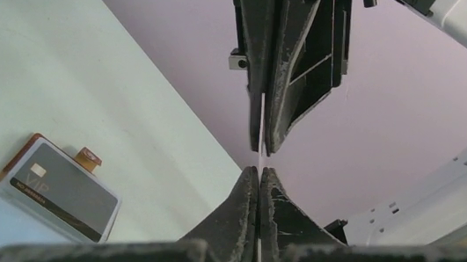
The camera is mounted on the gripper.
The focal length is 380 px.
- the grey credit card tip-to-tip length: 0.087 m
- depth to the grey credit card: 0.313 m
